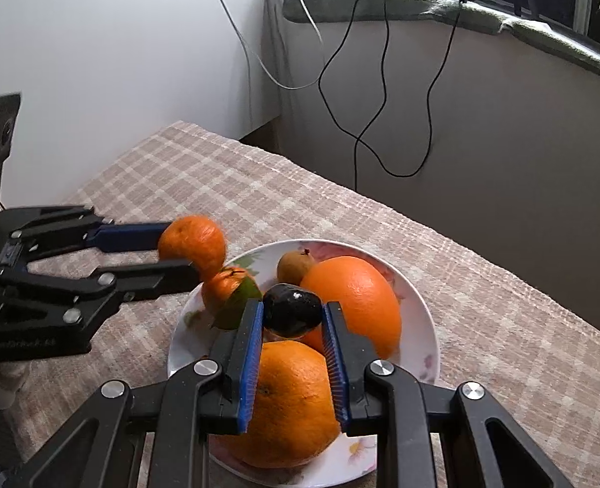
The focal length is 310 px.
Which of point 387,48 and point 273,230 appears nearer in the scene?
point 273,230

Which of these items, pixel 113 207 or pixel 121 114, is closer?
pixel 113 207

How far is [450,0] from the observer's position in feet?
1.02

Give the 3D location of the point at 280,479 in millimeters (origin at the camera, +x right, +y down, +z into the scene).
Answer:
(-9, 131, 133)

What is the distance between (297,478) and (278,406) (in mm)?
57

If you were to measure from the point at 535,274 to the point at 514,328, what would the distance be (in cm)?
42.2

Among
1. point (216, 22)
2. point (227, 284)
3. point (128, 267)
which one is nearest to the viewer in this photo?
point (128, 267)

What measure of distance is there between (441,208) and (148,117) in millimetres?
589

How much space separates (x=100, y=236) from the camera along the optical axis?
15.3 cm

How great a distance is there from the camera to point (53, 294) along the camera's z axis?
0.10 meters

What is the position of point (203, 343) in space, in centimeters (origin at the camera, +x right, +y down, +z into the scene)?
(-6.8, 7.1, 20.1)

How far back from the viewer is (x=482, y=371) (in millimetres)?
189

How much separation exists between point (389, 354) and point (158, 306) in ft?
0.64

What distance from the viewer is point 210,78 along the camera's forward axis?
0.51m

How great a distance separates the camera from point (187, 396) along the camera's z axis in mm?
67

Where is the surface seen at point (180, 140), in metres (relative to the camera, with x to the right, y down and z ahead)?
(-0.184, -0.160, 0.428)

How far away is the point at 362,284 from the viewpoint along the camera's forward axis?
17.3 centimetres

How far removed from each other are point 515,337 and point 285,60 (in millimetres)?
656

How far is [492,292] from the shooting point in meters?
0.23

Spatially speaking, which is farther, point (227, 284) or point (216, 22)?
point (216, 22)

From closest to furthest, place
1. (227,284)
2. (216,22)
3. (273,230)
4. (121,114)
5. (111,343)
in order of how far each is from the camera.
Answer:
(227,284), (111,343), (273,230), (121,114), (216,22)

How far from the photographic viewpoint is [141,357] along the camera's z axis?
8.46 inches

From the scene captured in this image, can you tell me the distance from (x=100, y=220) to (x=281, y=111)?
24.86 inches
